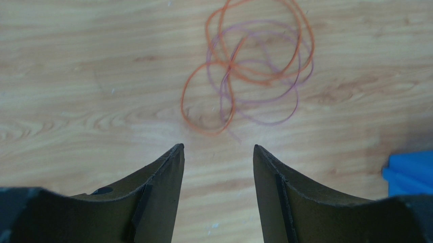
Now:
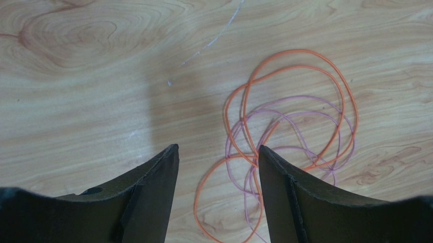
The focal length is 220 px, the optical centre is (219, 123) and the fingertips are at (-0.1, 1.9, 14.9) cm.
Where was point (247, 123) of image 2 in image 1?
[223, 38]
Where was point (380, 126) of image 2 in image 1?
[336, 53]
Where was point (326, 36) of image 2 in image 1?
out of view
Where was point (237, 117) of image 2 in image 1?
[215, 33]
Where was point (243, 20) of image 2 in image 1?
out of view
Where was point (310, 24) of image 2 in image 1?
out of view
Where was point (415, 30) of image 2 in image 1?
out of view
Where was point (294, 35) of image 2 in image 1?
out of view
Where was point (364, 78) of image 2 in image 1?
[318, 10]
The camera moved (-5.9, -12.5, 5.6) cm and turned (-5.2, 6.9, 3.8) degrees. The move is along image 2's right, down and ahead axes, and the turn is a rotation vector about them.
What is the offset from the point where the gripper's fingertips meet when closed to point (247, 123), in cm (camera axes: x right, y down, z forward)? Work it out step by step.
Match in image 1: (223, 38)
Lens distortion: small
Corrected for the turn = (223, 38) rotated by (5.2, -6.9, -3.8) degrees = (189, 14)
Shift in y = 14 − 123 = -109 px
Pixels from centre = 14 − 123 = -109 px
Depth = (focal length × move down − pixels from centre × move ahead) / shift = (220 × (-12.5) − (-109) × 5.6) / (-109) = (-2750 − (-610.4)) / (-109) = -2139.6 / (-109) = 19.6 cm
Right of the camera = (x − centre x) × depth / focal length = (247 − 219) × 19.6 / 220 = 2.5 cm
Down from the camera = (y − centre y) × depth / focal length = (123 − 123) × 19.6 / 220 = 0.0 cm
Offset = (right, down, depth) − fingertips = (2.5, 0.0, 19.6) − (-0.1, 1.9, 14.9) = (2.6, -1.9, 4.7) cm
Is that point where the fingertips would close? no
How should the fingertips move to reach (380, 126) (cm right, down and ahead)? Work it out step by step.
Match in image 1: (336, 53)
Lens distortion: small
Corrected for the turn = (336, 53) rotated by (5.2, -6.9, -3.8) degrees = (302, 28)
Shift in y = 28 − 126 = -98 px
Pixels from centre = 28 − 123 = -95 px
Depth = (focal length × move down − pixels from centre × move ahead) / shift = (220 × (-12.5) − (-95) × 5.6) / (-98) = (-2750 − (-532)) / (-98) = -2218 / (-98) = 22.6 cm
Right of the camera ≈ 16.7 cm
Down from the camera ≈ 0.3 cm
Offset = (right, down, depth) − fingertips = (16.7, 0.3, 22.6) − (-0.1, 1.9, 14.9) = (16.8, -1.6, 7.7) cm
Is that point where the fingertips would close? no
